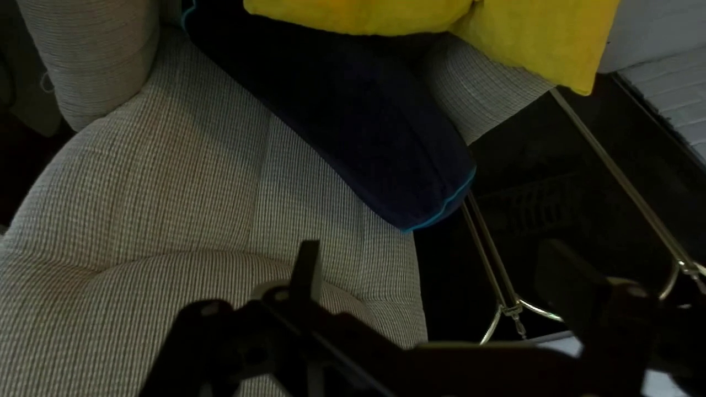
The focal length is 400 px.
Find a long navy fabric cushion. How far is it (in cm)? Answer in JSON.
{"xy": [344, 92], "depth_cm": 52.0}
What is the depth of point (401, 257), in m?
0.641
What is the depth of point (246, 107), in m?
0.611
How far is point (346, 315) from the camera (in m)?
0.096
